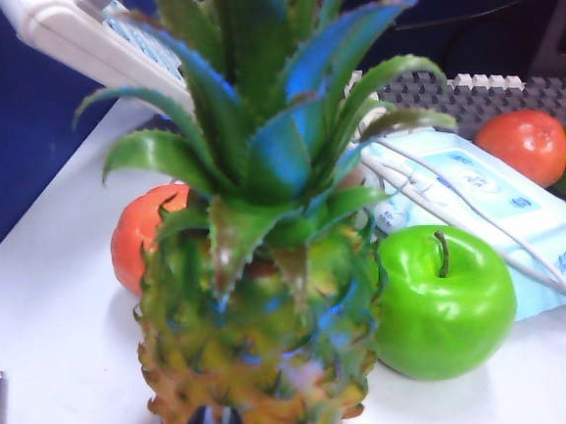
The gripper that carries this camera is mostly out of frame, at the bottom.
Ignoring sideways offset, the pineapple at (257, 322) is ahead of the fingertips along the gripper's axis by 4 cm.
